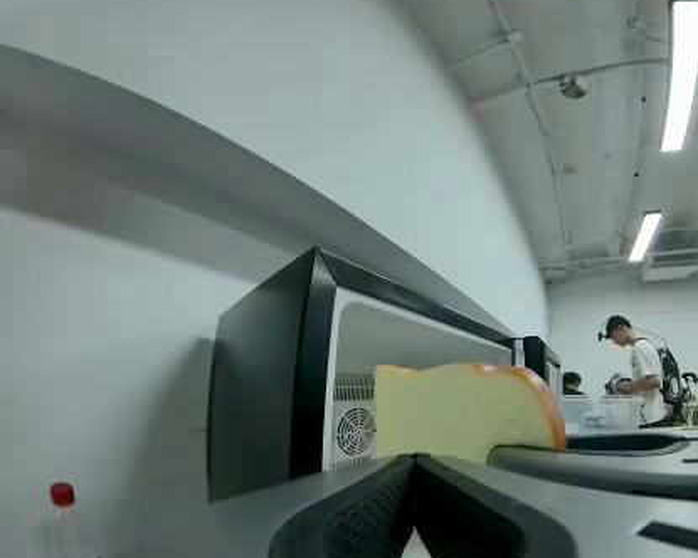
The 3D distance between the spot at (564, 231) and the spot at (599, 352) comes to 208 cm.
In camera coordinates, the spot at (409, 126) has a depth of 80 cm.
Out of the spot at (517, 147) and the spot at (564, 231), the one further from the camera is the spot at (564, 231).
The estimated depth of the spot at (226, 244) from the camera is 49 cm.
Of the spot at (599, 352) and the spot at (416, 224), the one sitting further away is the spot at (599, 352).
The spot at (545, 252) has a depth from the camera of 295 cm.
